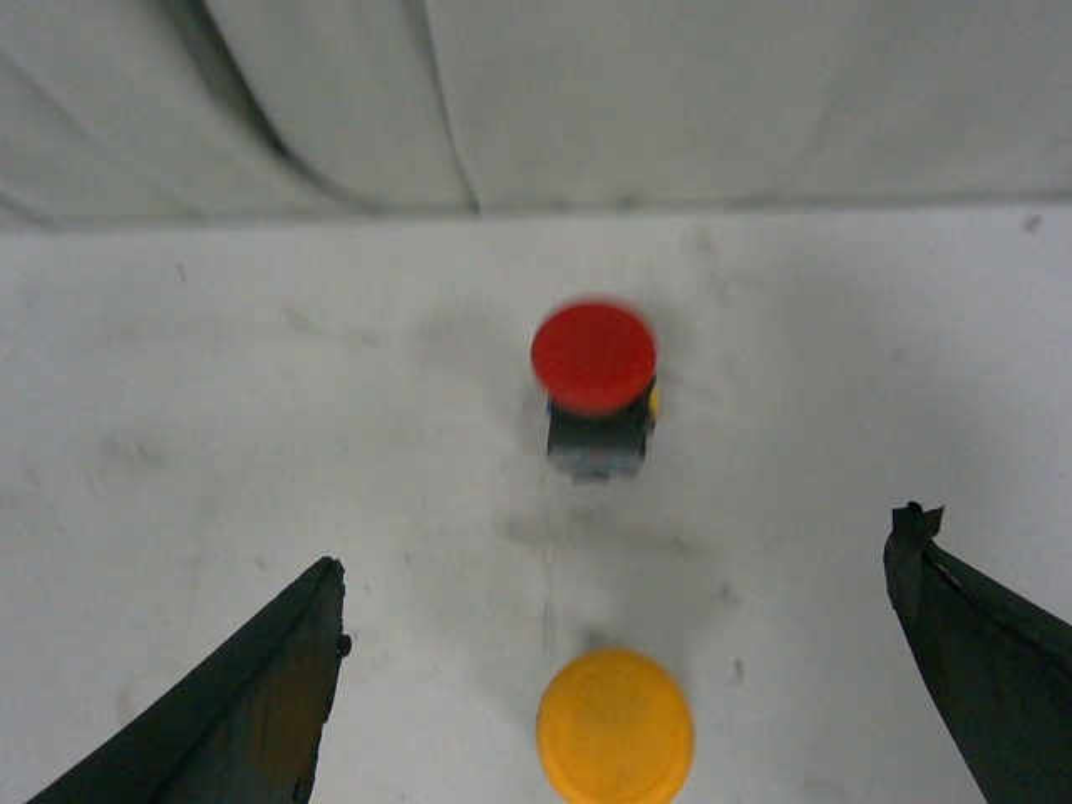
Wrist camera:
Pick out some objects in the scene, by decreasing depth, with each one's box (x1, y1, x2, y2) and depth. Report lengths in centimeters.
1. gray fabric curtain: [0, 0, 1072, 226], 24.7 cm
2. orange round object: [531, 298, 657, 417], 20.1 cm
3. orange round object: [536, 648, 693, 804], 15.8 cm

